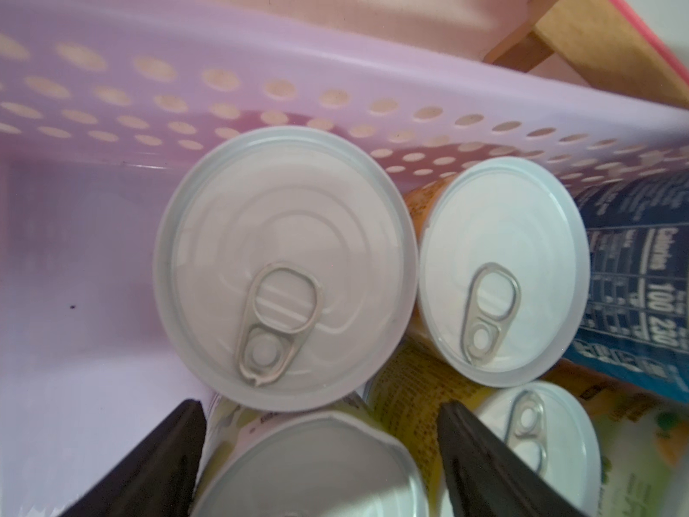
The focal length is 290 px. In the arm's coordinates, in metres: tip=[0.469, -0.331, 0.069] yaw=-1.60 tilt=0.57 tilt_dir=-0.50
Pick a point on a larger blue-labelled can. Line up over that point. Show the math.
Larger blue-labelled can: pixel (653, 336)
Where the gripper would land: (320, 417)
Gap right in the picture ≈ 0.106 m
Gap up in the picture ≈ 0.024 m
Picture right, in the arm's axes = (cos(yaw), sin(yaw)) = (cos(-1.60), sin(-1.60)) = (-0.029, -1.000)
Picture up, in the arm's axes = (-sin(yaw), cos(yaw)) = (1.000, -0.029)
Move = gap right × picture right + gap up × picture up = 0.106 × (-0.029, -1.000) + 0.024 × (1.000, -0.029) = (0.021, -0.107) m
Goal = tip + move = (0.469, -0.331) + (0.021, -0.107) = (0.490, -0.438) m
Length of the move = √(0.021² + (-0.107)²) = 0.109 m
Lined up already (within 0.02 m)? 0.109 ≥ 0.02, so no
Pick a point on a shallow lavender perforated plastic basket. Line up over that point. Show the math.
Shallow lavender perforated plastic basket: pixel (70, 103)
Where the gripper would land: (320, 417)
Gap right in the picture ≈ -0.072 m
Gap up in the picture ≈ 0.090 m
Picture right, in the arm's axes = (cos(yaw), sin(yaw)) = (cos(-1.60), sin(-1.60)) = (-0.029, -1.000)
Picture up, in the arm's axes = (-sin(yaw), cos(yaw)) = (1.000, -0.029)
Move = gap right × picture right + gap up × picture up = -0.072 × (-0.029, -1.000) + 0.090 × (1.000, -0.029) = (0.092, 0.069) m
Goal = tip + move = (0.469, -0.331) + (0.092, 0.069) = (0.561, -0.262) m
Length of the move = √(0.092² + 0.069²) = 0.115 m
Lined up already (within 0.02 m)? 0.115 ≥ 0.02, so no
